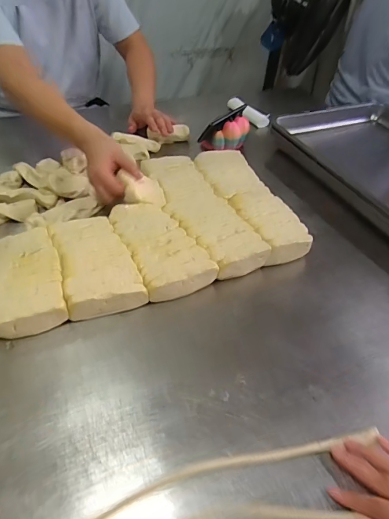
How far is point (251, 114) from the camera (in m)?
1.005
